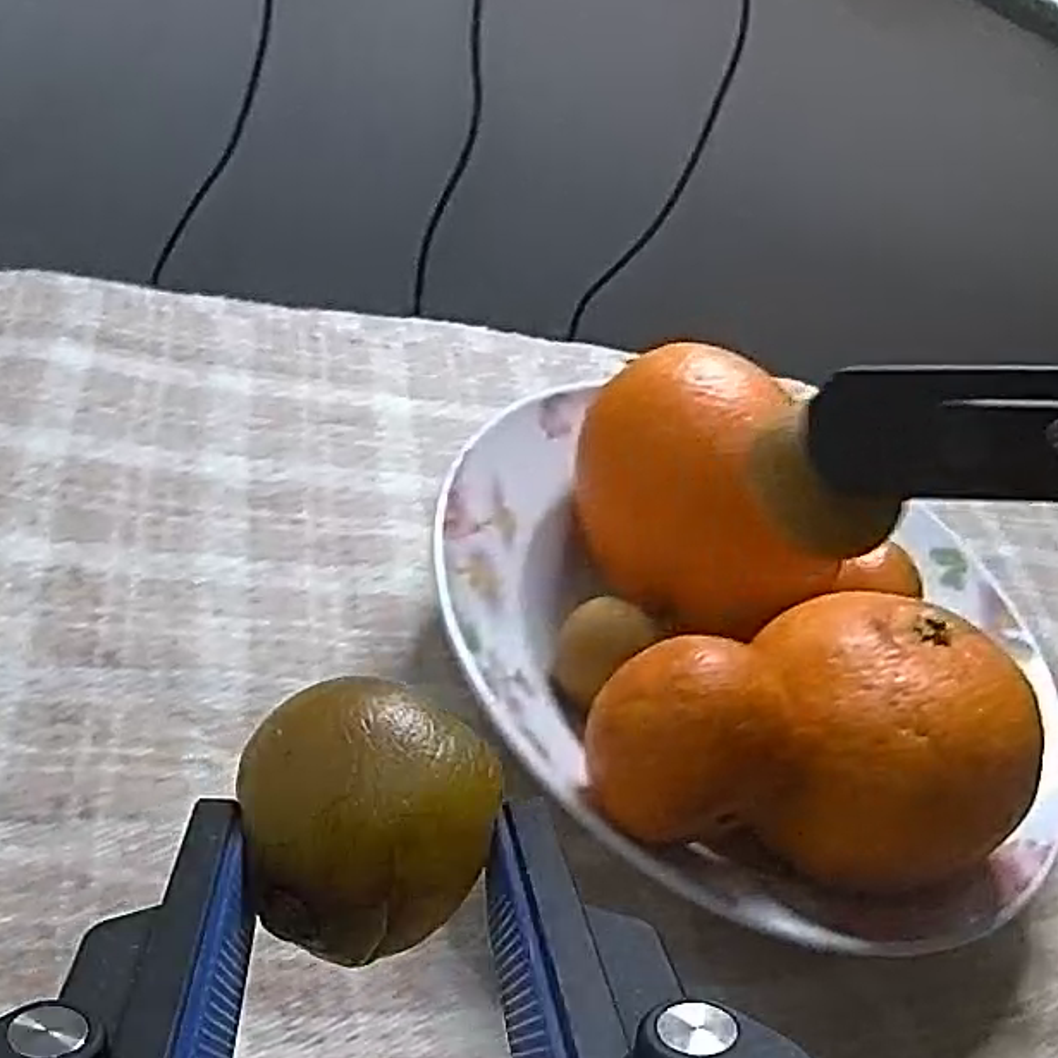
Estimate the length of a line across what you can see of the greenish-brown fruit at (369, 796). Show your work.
Physical size ≈ 3.1 cm
Opposite edges: (296, 944), (419, 697)
Size in the image = √((419 - 296)² + (944 - 697)²) = 276 px
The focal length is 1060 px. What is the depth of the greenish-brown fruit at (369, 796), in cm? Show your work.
Distance = focal length · physical size / size in the image = 1060 · 3.1 / 276 = 11.9 cm
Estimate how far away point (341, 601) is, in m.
0.258
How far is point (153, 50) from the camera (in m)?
0.412
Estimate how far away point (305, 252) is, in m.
0.484
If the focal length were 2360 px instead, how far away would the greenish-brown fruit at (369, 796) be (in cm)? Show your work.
Distance = focal length · physical size / size in the image = 2360 · 3.1 / 276 = 26.5 cm
